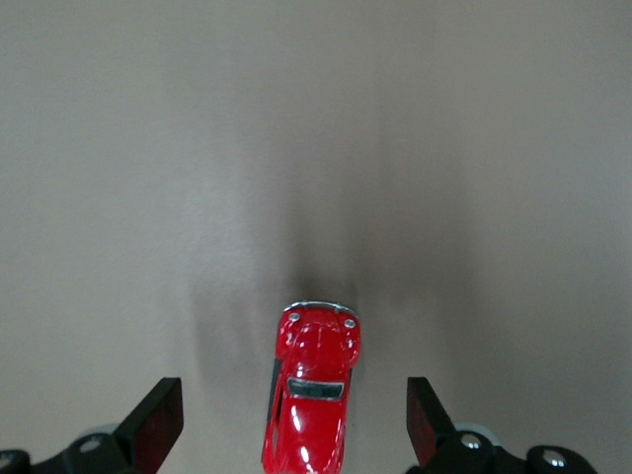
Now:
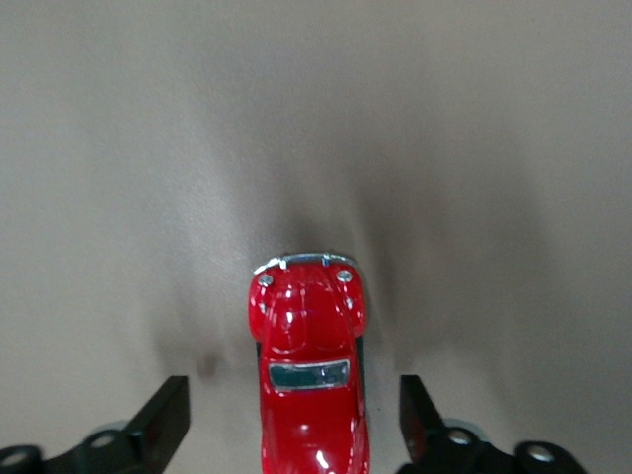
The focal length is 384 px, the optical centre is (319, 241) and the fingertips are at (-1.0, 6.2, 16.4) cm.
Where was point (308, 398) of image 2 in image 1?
[312, 406]
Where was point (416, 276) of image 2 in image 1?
[392, 324]
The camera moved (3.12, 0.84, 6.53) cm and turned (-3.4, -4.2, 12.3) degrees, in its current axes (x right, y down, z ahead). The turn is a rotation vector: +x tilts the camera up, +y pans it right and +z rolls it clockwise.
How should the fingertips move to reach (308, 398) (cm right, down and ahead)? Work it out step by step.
Match in image 1: (312, 406)
Lens distortion: small
Corrected for the turn = (312, 406) rotated by (3.4, 4.2, -12.3) degrees = (372, 375)
Parallax in x = 372 − 308 = 64 px
Pixels from centre = 372 − 319 = 53 px
Depth = (focal length × move right − pixels from centre × move ahead) ÷ parallax = (384 × 3.12 − 53 × 6.53) ÷ 64 = (1198.08 − 346.09) ÷ 64 = 851.99 ÷ 64 = 13.3 cm
Right of the camera = (x − centre x) × depth ÷ focal length = (308 − 319) × 13.3 ÷ 384 = -0.4 cm
Down from the camera = (y − centre y) × depth ÷ focal length = (398 − 241) × 13.3 ÷ 384 = 5.4 cm
Offset = (right, down, depth) − fingertips = (-0.4, 5.4, 13.3) − (-1.0, 6.2, 16.4) = (0.6, -0.8, -3.1) cm
Is that point where the fingertips would close? maybe
